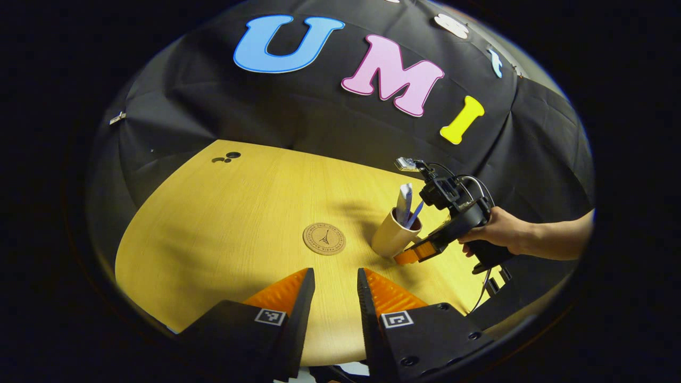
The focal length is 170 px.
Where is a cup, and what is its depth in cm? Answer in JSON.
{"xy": [391, 238], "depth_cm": 31.2}
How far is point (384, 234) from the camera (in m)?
0.319
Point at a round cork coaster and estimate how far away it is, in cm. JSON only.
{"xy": [322, 235], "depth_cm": 33.0}
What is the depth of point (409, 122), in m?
0.591
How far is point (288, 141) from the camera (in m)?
0.625
